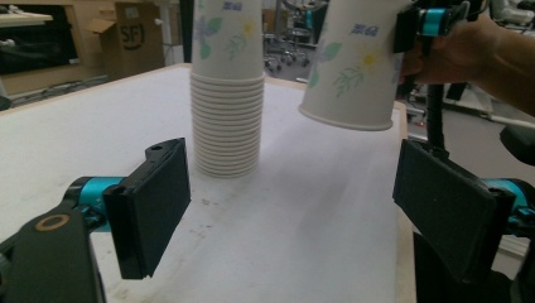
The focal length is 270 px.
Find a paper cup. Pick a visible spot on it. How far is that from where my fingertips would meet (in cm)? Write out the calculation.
Where the fingertips would meet: at (290, 169), depth ≈ 11.4 cm
Paper cup: at (350, 94), depth ≈ 17.9 cm
Ahead = object depth − fingertip depth = 17.9 − 11.4 = 6.5 cm
Right of the fingertips ≈ 4.4 cm
Down from the fingertips ≈ -4.5 cm
Straight-line distance = √(ahead² + right² + down²) = √(6.5² + 4.4² + (-4.5)²) = 9.0 cm
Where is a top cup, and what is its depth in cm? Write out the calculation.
Location: (227, 23)
Opposite edges: (194, 39), (261, 39)
Size in pixels = 261 − 194 = 67 px
True size ≈ 5.7 cm
Distance from the camera = focal length × true size ÷ size in pixels = 270 × 5.7 ÷ 67 = 23.0 cm
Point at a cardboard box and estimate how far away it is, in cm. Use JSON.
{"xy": [129, 34], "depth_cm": 224.1}
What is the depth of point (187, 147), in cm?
33.0
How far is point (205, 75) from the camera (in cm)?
23.7
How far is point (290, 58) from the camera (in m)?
3.81
